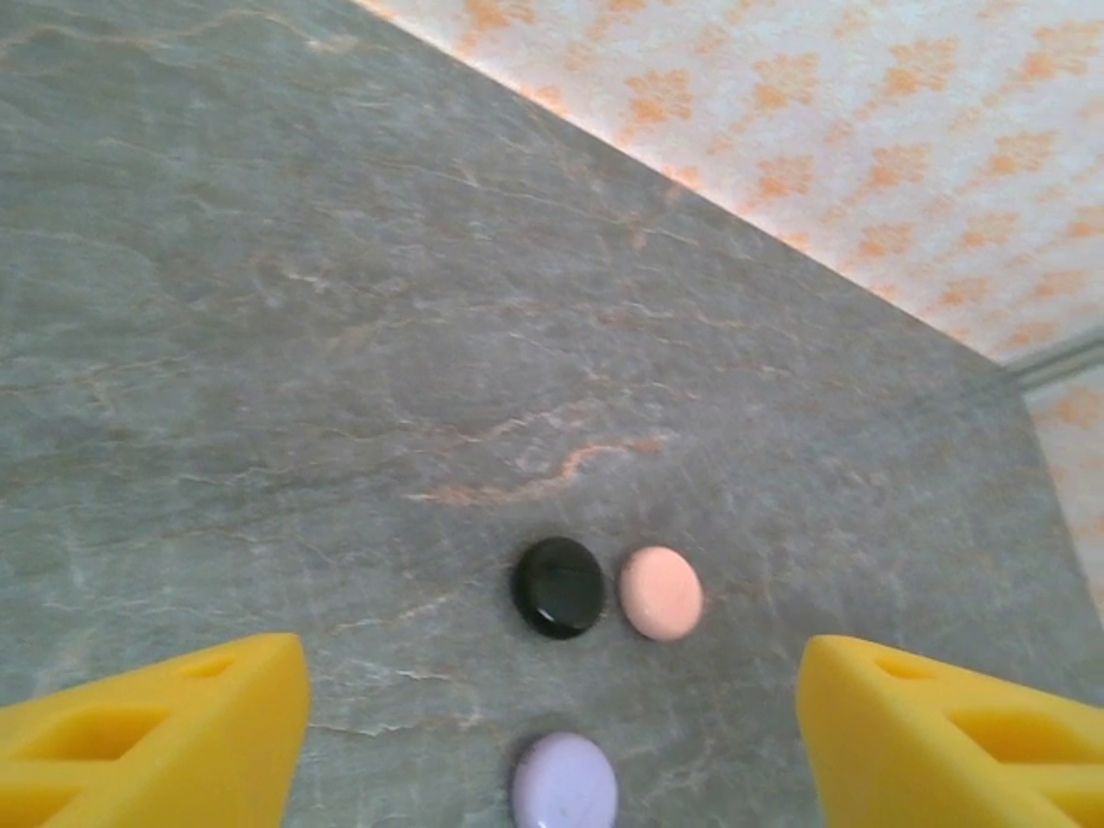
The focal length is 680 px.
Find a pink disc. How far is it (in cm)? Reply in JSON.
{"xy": [661, 587], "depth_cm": 35.9}
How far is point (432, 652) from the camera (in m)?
0.30
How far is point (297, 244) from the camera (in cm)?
33.9
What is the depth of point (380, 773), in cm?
26.9
